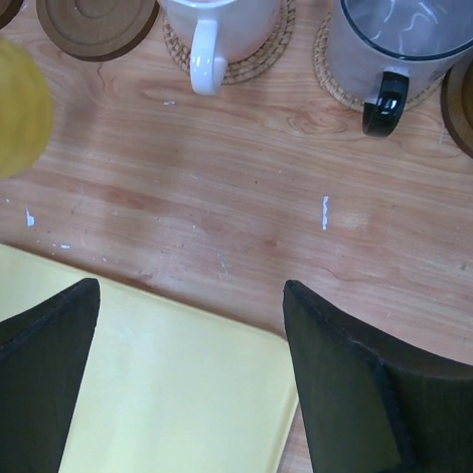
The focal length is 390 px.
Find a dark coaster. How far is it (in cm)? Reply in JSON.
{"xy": [96, 30], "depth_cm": 32.8}
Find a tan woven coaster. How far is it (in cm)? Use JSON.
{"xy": [242, 70], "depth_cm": 31.1}
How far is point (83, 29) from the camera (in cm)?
33.0
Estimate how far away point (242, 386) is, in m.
0.31
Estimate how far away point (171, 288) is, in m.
0.32
